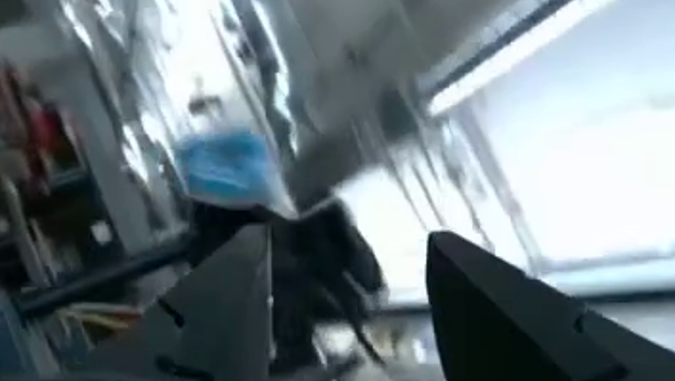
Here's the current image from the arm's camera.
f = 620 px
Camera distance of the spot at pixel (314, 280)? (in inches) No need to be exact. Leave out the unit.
15
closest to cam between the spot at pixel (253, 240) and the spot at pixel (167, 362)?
spot at pixel (167, 362)
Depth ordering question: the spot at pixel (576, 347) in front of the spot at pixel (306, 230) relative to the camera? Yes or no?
Yes.
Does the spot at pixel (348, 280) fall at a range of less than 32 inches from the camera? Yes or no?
Yes.
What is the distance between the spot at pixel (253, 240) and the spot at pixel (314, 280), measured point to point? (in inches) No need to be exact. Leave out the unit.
11
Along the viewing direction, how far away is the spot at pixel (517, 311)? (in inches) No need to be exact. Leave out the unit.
3
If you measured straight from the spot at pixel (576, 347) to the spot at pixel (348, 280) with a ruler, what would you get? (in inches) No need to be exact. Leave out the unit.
12
